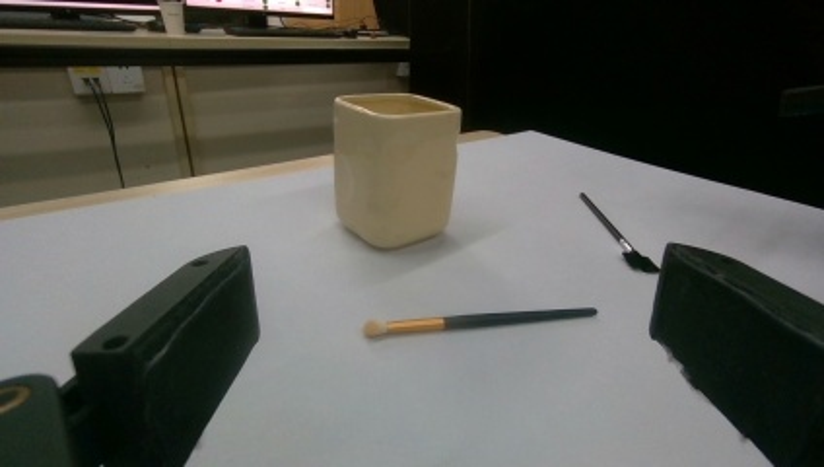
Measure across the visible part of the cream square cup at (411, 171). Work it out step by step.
True size ≈ 9.8 cm
Opposite edges: (335, 171), (455, 171)
Size in pixels = 455 - 335 = 120 px
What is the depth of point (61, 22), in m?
1.17
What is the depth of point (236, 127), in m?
1.48
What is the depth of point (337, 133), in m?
0.33
